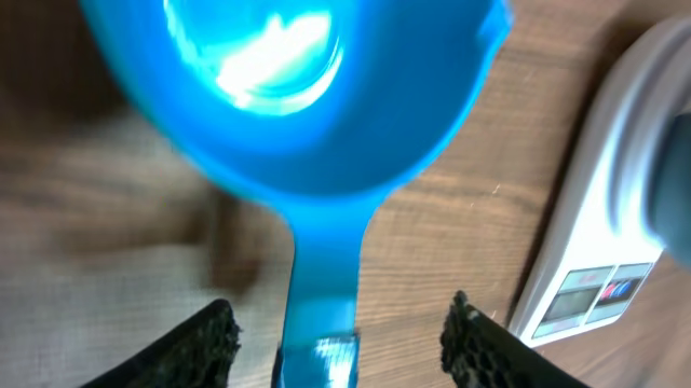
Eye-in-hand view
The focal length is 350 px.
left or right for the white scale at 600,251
right
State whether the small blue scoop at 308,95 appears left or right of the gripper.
left
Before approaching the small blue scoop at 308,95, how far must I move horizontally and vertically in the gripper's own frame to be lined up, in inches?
0.5 in left, 2.0 in up
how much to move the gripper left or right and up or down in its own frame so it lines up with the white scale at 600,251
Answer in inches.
6.4 in right, 2.3 in down
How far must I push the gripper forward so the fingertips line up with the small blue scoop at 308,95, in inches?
1.9 in
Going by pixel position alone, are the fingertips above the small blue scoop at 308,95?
no
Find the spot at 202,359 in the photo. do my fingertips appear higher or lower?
higher
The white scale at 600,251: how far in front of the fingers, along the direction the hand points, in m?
0.113 m
